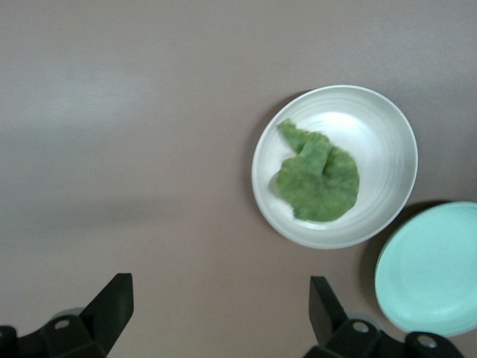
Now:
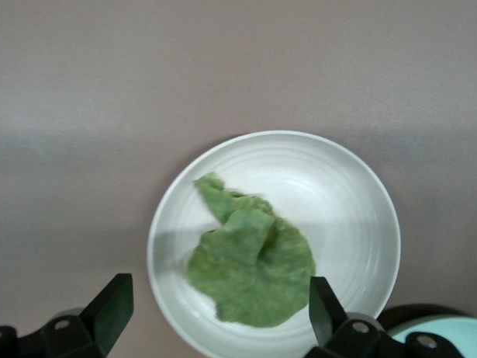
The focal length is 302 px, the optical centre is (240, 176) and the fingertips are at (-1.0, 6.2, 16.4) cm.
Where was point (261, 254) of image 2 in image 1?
[324, 171]
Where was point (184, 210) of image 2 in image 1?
[270, 146]
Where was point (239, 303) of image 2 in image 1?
[310, 205]
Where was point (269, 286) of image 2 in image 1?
[330, 192]
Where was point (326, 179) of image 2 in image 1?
[365, 117]
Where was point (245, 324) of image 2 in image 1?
[314, 220]
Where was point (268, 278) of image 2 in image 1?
[330, 186]
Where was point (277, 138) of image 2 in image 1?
[332, 91]
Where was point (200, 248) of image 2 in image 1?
[282, 171]
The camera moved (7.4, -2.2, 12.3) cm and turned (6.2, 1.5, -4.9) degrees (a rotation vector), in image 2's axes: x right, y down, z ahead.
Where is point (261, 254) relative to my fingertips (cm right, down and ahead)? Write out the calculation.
Match in image 1: (324, 171)
Lens distortion: small
Without the rotation = (324, 171) rotated by (-6.2, -1.5, 4.9) degrees = (315, 211)
Shift in x = 315 - 261 = 54 px
Pixels from centre = 315 - 240 = 75 px
Depth = (focal length * move right - pixels from centre * move ahead) / shift = (302 * 7.4 - 75 * 12.3) / 54 = (2234.8 - 922.5) / 54 = 1312.3 / 54 = 24.3 cm
Right of the camera = (x - centre x) * depth / focal length = (261 - 240) * 24.3 / 302 = 1.7 cm
Down from the camera = (y - centre y) * depth / focal length = (254 - 176) * 24.3 / 302 = 6.3 cm
Offset = (right, down, depth) - fingertips = (1.7, 6.3, 24.3) - (-1.0, 6.2, 16.4) = (2.7, 0.1, 7.9) cm
Between the fingers? no
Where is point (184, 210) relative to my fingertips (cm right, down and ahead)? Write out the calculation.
Match in image 1: (270, 146)
Lens distortion: small
Without the rotation = (270, 146) rotated by (-6.2, -1.5, 4.9) degrees = (263, 181)
Shift in x = 263 - 184 = 79 px
Pixels from centre = 263 - 240 = 23 px
Depth = (focal length * move right - pixels from centre * move ahead) / shift = (302 * 7.4 - 23 * 12.3) / 79 = (2234.8 - 282.9) / 79 = 1951.9 / 79 = 24.7 cm
Right of the camera = (x - centre x) * depth / focal length = (184 - 240) * 24.7 / 302 = -4.6 cm
Down from the camera = (y - centre y) * depth / focal length = (210 - 176) * 24.7 / 302 = 2.8 cm
Offset = (right, down, depth) - fingertips = (-4.6, 2.8, 24.7) - (-1.0, 6.2, 16.4) = (-3.6, -3.4, 8.3) cm
Between the fingers? no
